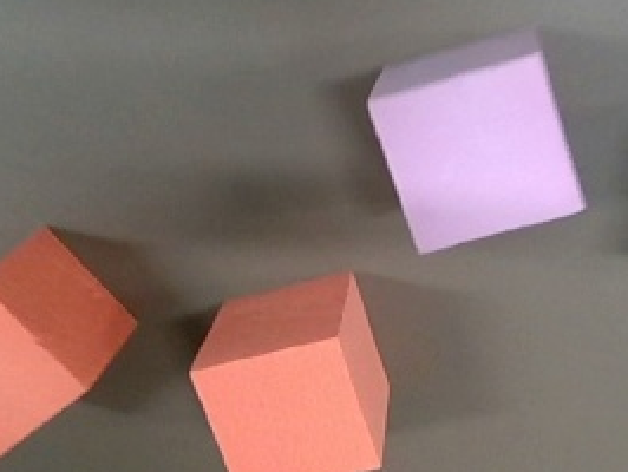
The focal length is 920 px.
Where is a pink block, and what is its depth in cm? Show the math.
Position in the image: (463, 116)
Opposite edges: (387, 167), (557, 118)
Size in pixels = √((557 - 387)² + (167 - 118)²) = 177 px
Real size ≈ 6.1 cm
Depth = focal length × real size / size in pixels = 920 × 6.1 / 177 = 31.7 cm
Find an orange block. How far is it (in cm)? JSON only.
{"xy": [22, 341], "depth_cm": 34.4}
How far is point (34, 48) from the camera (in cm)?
37.0
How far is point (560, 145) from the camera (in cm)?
31.3
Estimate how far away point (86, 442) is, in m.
0.427
